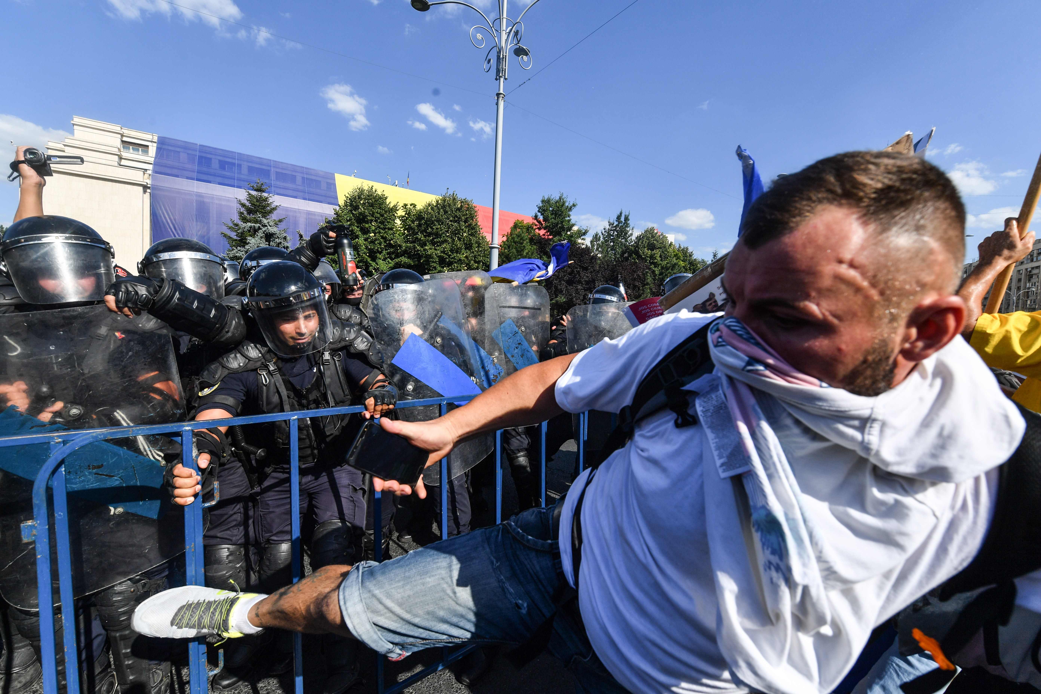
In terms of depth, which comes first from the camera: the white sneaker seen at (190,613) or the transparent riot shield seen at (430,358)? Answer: white sneaker
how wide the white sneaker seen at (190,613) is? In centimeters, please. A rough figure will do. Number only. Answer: 12
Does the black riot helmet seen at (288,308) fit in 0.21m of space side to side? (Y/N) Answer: N
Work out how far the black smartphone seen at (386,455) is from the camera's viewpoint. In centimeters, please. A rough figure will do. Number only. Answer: 126
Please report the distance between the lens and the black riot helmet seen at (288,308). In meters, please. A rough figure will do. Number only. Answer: 2.00
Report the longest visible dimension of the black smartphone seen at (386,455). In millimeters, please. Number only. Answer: 162
